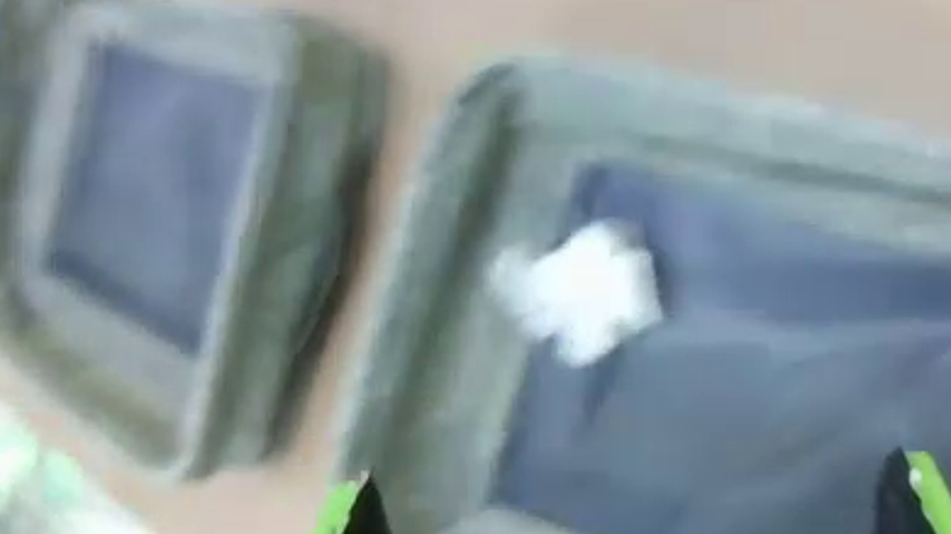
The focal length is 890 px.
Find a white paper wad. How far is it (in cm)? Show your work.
Position in the image: (584, 291)
Edges: (560, 242), (599, 363)
Span in the image = sqrt((599 - 560)^2 + (363 - 242)^2) = 127 px
Actual span ≈ 5.2 cm
Depth = focal length * actual span / span in the image = 890 * 5.2 / 127 = 36.4 cm
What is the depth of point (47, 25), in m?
0.488
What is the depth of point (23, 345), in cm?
46.1
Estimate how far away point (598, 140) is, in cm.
36.0
